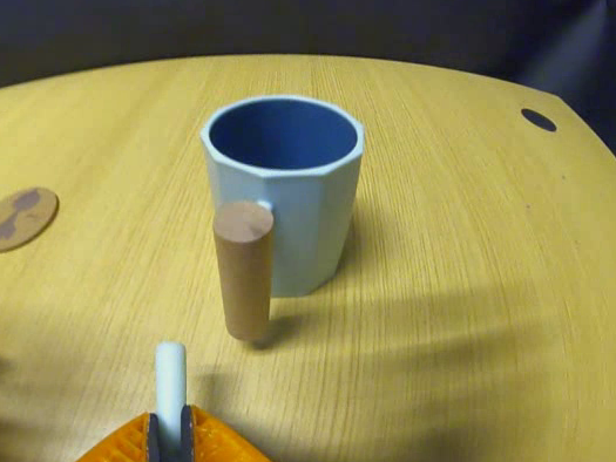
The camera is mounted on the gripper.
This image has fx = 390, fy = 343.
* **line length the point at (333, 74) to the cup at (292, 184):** 39.6 centimeters
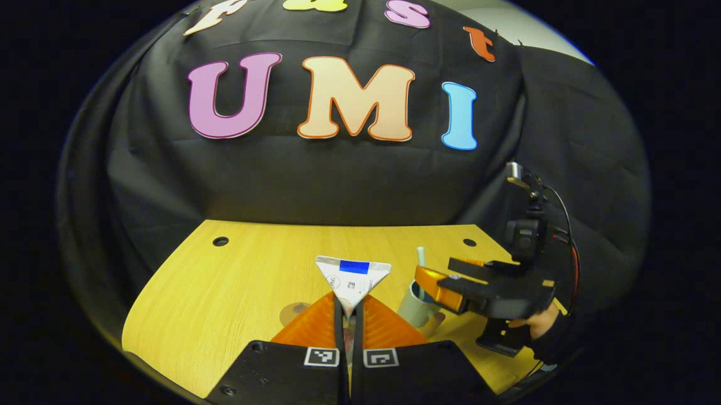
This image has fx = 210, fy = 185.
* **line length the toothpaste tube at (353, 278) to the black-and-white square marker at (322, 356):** 7.4 centimeters
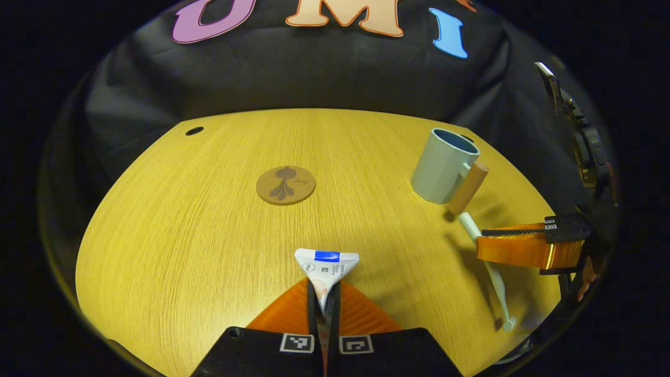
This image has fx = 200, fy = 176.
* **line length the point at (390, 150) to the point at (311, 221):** 23.8 centimeters
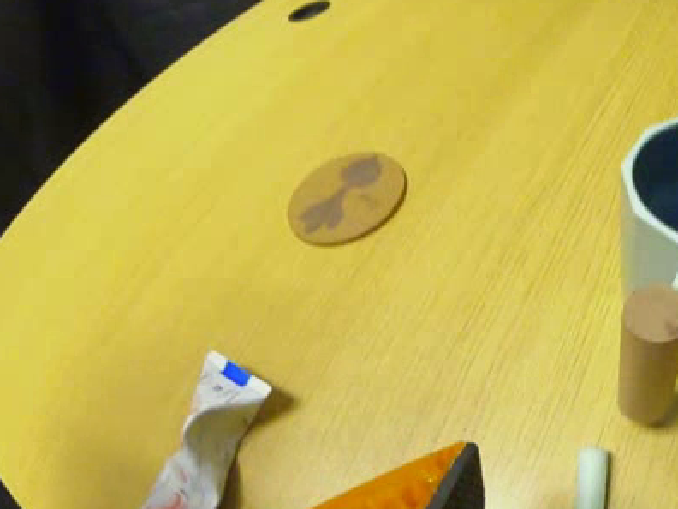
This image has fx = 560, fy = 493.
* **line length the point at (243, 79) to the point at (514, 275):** 41.1 centimeters
